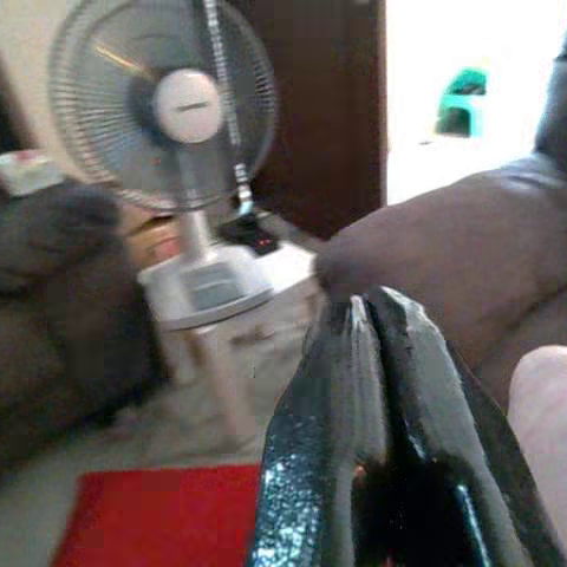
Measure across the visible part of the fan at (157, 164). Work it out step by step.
Physical span: about 27.6 cm
Opposite edges: (78, 164), (261, 164)
Span in the image = 261 - 78 = 183 px
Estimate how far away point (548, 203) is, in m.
0.804
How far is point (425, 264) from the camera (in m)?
0.617
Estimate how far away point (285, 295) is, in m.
0.952
